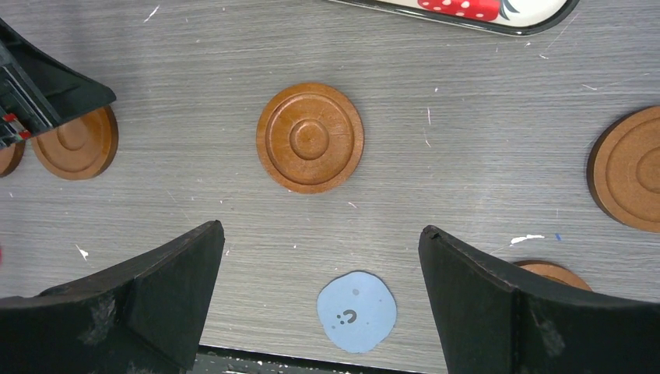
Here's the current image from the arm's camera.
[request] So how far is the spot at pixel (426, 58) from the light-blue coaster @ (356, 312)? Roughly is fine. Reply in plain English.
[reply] distance from the spot at pixel (426, 58) to the light-blue coaster @ (356, 312) is roughly 0.26 metres
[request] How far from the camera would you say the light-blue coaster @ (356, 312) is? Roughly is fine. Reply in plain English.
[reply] The camera sees the light-blue coaster @ (356, 312) at a depth of 0.36 metres.
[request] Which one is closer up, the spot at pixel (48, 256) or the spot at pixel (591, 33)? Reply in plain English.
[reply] In the comparison between the spot at pixel (48, 256) and the spot at pixel (591, 33), the closer to the camera is the spot at pixel (591, 33).
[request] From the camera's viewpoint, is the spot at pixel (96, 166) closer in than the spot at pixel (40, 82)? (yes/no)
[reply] No.
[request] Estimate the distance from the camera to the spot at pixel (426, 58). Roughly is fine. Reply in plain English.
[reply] The spot at pixel (426, 58) appears at a camera distance of 0.32 metres.
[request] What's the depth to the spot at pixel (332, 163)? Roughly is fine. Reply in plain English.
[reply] From the look of it, the spot at pixel (332, 163) is 0.33 metres from the camera.
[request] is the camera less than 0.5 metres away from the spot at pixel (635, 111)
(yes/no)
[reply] Yes.
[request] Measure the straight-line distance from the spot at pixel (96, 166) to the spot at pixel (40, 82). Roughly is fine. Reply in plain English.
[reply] Measured point to point, the spot at pixel (96, 166) and the spot at pixel (40, 82) are 0.13 metres apart.
